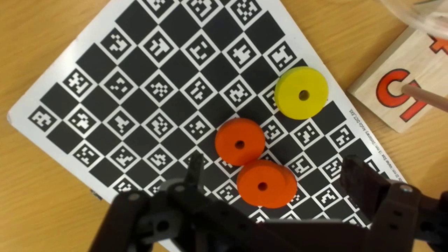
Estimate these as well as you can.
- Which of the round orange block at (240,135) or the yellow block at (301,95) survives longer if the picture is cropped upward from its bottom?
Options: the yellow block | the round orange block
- the yellow block
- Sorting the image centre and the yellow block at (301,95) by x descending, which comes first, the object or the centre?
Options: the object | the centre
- the object
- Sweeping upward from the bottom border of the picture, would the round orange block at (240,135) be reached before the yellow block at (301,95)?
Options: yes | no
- yes
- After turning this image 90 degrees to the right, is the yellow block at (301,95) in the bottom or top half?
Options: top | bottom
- bottom
